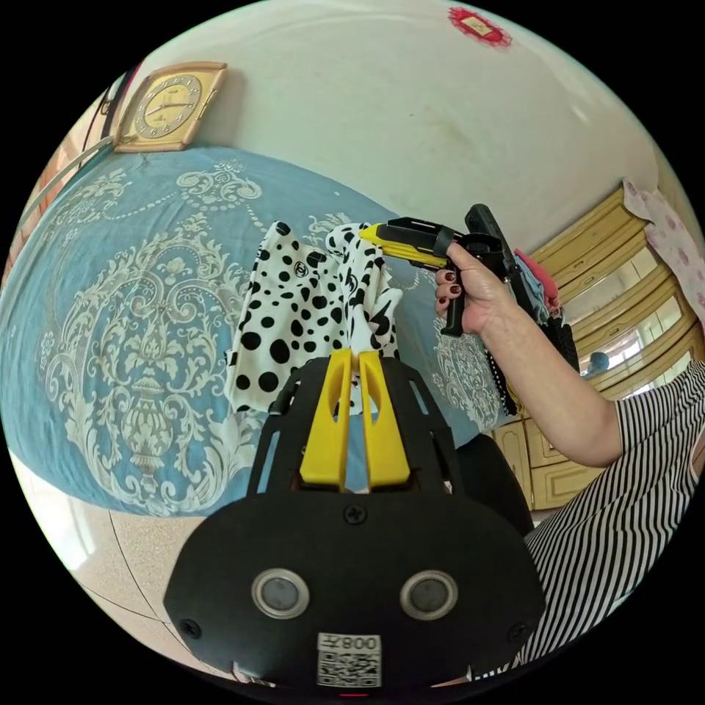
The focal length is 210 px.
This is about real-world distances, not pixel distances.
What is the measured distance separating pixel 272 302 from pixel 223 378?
0.203 metres

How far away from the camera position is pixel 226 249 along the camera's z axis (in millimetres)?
468

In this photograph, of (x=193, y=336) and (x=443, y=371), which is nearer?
(x=193, y=336)

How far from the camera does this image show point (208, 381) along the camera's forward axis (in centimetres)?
33.9

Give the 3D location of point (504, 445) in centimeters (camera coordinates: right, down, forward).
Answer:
(159.1, 91.6, 174.2)

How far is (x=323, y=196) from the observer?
0.849 metres

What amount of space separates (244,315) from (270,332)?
70 mm

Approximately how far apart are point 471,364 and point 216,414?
3.476 feet

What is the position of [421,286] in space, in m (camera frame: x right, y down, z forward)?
(0.339, -0.368, 0.986)

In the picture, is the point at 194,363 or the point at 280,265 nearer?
the point at 194,363

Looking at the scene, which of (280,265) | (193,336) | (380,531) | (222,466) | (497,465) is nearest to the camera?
(380,531)

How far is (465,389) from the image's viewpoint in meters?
0.825

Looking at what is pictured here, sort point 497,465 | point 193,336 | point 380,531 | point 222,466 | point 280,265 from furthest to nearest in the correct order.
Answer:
point 497,465 > point 280,265 > point 193,336 > point 222,466 > point 380,531

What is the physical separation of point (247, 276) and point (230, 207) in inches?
13.62

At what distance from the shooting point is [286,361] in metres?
0.426

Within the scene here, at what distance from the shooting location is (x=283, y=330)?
434 mm

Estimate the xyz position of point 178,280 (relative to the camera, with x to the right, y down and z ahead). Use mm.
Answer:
(-422, -186, 363)

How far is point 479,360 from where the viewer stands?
1045mm

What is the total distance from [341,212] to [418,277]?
511 mm

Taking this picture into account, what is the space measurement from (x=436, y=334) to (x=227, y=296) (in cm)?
79.9

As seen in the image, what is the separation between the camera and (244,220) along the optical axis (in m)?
0.536

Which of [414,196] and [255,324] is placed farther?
[414,196]

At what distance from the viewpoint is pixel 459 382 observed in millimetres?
818
